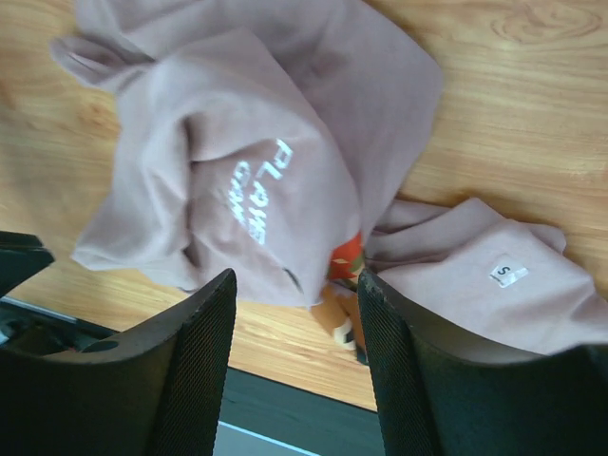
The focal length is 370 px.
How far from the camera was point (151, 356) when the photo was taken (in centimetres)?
6.7

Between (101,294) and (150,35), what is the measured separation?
0.993 feet

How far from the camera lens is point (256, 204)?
0.202 metres

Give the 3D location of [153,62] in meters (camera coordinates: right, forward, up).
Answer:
(-0.099, 0.246, 0.111)

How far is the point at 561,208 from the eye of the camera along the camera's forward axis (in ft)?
0.721

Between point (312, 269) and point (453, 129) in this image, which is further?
point (453, 129)

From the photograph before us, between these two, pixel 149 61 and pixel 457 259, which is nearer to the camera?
pixel 457 259

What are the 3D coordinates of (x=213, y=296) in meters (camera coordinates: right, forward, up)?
(-0.026, 0.111, -0.021)

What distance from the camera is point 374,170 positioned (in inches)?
8.87

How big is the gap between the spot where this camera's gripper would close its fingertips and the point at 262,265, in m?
0.173

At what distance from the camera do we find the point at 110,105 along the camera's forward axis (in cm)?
27.7

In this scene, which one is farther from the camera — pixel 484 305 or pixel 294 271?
pixel 484 305

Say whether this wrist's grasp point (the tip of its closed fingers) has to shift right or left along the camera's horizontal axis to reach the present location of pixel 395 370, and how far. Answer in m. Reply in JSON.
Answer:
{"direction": "right", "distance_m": 0.025}

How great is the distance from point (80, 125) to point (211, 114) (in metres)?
0.190

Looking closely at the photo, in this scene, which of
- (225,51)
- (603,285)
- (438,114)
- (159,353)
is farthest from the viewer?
(603,285)

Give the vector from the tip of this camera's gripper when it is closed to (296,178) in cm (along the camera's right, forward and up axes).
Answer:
(0.0, 3.1, 4.4)

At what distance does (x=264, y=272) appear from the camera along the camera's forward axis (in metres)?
0.321

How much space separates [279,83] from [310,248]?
0.081m

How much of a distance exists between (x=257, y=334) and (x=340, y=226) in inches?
8.88

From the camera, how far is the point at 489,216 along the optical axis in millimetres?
220

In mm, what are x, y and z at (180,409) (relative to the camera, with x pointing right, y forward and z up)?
(-27, 81, -41)

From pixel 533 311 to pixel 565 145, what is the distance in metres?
0.107

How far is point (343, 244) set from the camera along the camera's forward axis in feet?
0.653

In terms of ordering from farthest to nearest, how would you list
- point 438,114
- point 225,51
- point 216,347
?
point 438,114, point 225,51, point 216,347

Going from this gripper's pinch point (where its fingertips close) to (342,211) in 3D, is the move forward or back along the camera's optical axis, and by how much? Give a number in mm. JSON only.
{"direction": "forward", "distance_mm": 33}

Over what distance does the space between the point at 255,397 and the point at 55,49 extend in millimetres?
391

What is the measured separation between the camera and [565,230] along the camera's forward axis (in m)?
0.226
